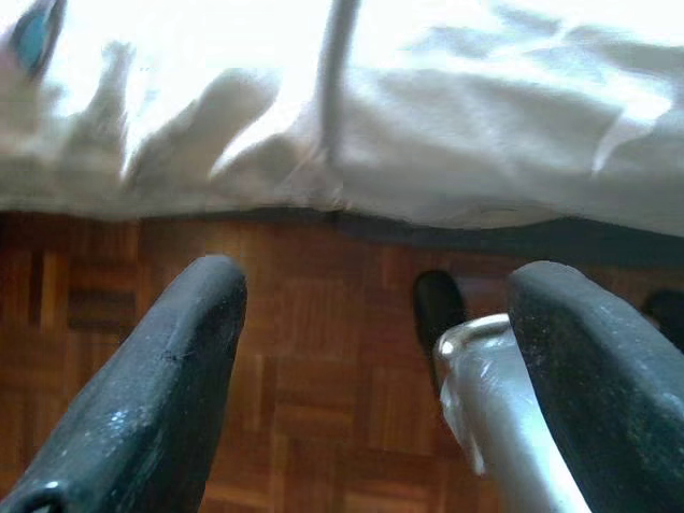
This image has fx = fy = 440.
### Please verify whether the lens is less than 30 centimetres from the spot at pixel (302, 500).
Nope.

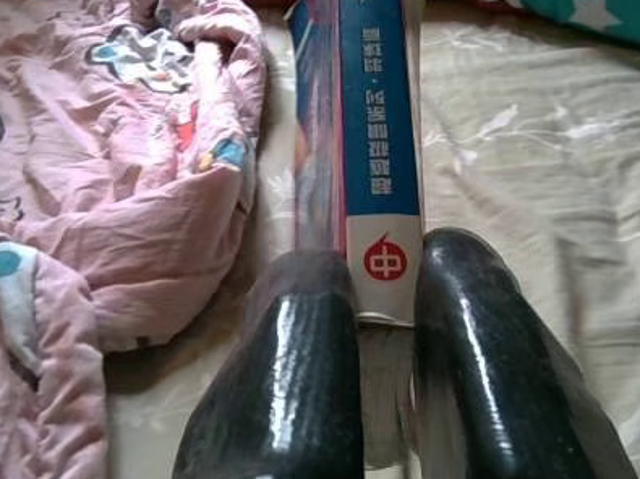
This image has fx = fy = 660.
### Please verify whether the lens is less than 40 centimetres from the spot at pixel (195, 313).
Nope.

